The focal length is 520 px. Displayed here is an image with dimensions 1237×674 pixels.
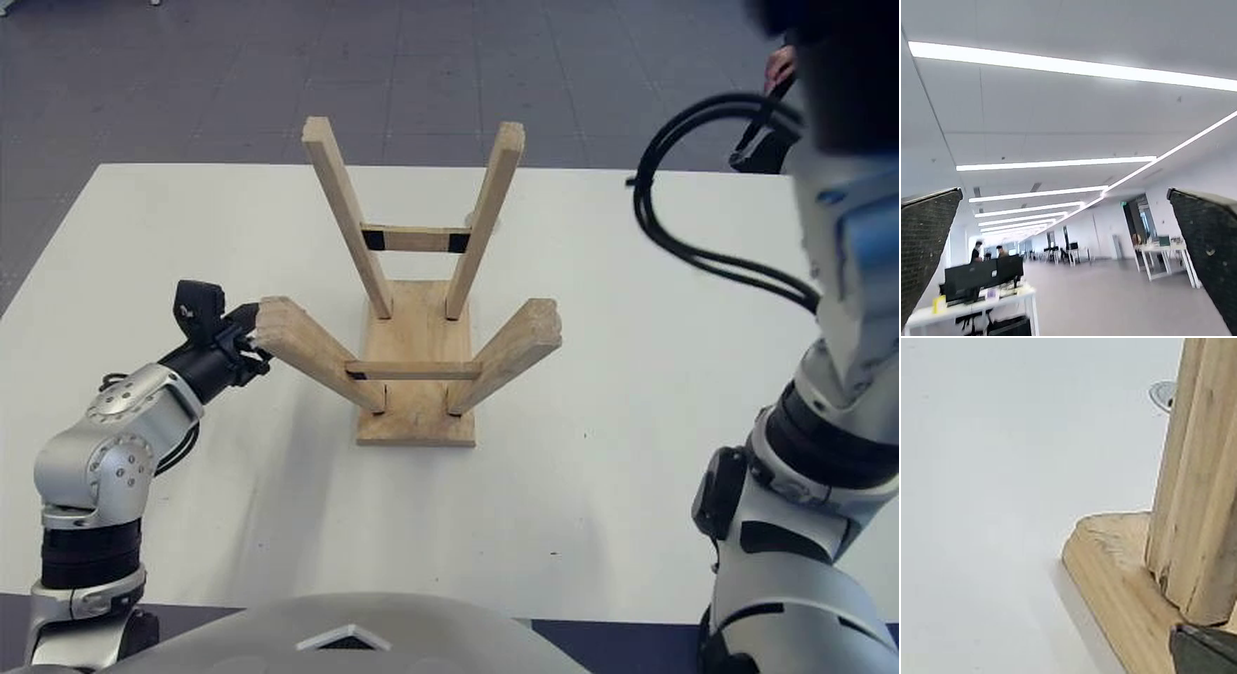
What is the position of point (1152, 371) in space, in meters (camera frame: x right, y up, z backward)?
(0.064, 0.100, -0.437)

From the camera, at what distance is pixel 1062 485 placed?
0.926ft

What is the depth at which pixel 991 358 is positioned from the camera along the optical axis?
0.379 m

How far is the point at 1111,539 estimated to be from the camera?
21.9cm

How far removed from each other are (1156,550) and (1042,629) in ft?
0.178

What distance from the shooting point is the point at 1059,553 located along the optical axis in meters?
0.238

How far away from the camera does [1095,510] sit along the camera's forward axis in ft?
0.895

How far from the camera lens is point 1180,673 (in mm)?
93

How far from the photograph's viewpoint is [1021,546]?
235 millimetres

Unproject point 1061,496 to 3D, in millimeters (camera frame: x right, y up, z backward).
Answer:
(-4, 4, -274)

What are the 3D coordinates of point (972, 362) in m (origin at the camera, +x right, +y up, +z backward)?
(-0.063, 0.091, -0.364)

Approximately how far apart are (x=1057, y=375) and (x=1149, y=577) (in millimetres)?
218

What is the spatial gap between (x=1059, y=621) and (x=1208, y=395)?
96mm

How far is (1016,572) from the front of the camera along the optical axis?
0.220 meters

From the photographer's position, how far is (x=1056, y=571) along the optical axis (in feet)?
0.749
